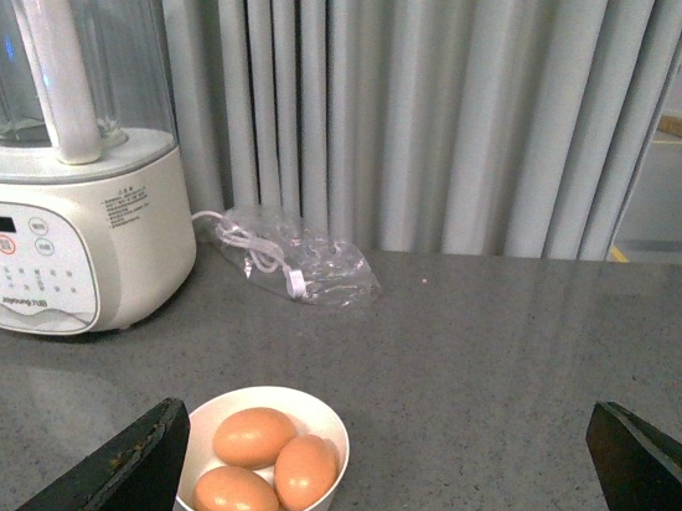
Input: Is it the white appliance or the neighbour egg at pixel (x=232, y=495) that's closer to the gripper fingers?
Output: the neighbour egg
